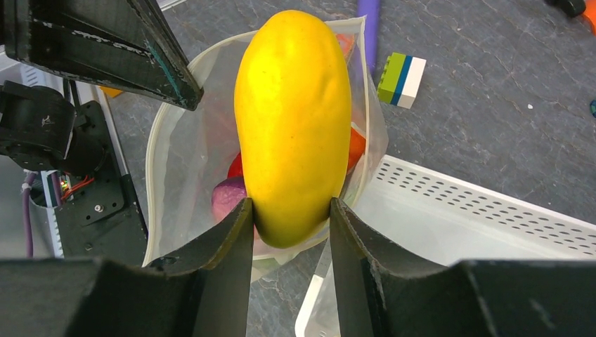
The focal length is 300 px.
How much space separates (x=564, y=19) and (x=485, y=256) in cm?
38.5

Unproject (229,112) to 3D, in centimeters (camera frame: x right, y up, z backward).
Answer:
(-4.8, 4.0, -21.6)

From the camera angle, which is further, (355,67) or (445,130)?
(445,130)

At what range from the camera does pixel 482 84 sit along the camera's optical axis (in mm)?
434

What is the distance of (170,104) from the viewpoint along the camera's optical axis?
17.8 centimetres

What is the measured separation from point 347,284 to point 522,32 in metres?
0.544

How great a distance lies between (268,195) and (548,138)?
1.438 ft

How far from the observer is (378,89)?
42.1cm

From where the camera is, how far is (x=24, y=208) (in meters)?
0.439

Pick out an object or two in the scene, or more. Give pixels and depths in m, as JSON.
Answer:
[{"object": "mango", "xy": [294, 119], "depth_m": 0.129}, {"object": "white basket", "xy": [478, 210], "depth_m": 0.348}, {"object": "toy block", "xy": [400, 77], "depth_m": 0.415}]

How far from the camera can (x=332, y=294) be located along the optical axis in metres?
0.368

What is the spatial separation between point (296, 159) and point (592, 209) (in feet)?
1.417

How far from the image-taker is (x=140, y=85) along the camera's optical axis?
168 millimetres

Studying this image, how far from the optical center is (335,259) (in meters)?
0.114

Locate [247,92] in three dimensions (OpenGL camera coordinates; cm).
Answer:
(-2.2, 3.4, -13.5)

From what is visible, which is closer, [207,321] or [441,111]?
[207,321]

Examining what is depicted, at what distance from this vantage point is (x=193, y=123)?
0.196 metres

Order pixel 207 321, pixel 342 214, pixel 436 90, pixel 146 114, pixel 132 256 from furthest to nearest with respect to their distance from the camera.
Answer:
1. pixel 146 114
2. pixel 436 90
3. pixel 132 256
4. pixel 342 214
5. pixel 207 321
